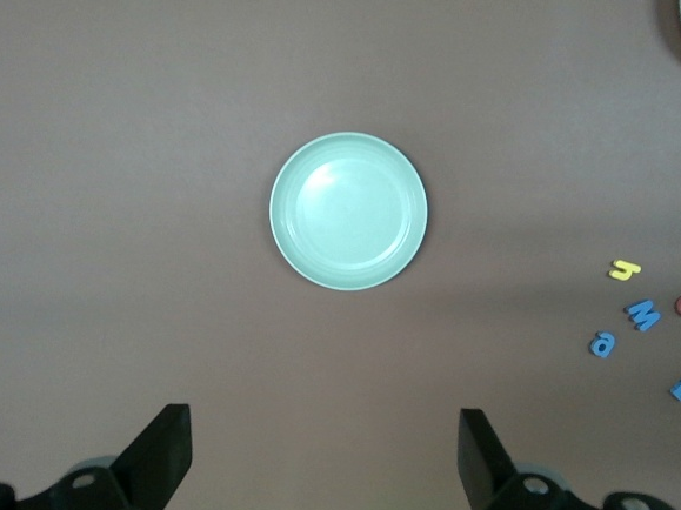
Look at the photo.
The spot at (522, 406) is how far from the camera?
63.0 cm
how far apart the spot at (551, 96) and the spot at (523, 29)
8.8 cm
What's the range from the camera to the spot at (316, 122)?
58.6 cm
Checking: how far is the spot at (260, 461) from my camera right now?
67.1 cm
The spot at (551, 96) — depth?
56.1 cm
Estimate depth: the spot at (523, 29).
55.1 cm
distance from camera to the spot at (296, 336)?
63.5 cm
